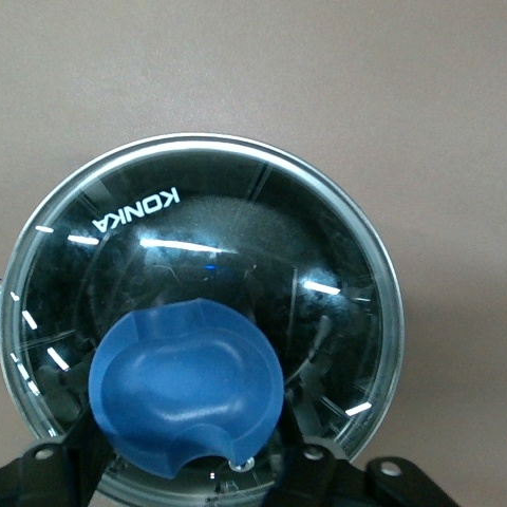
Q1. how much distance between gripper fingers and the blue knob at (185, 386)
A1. Around 49 mm.

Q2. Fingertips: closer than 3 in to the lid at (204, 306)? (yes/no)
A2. Yes.

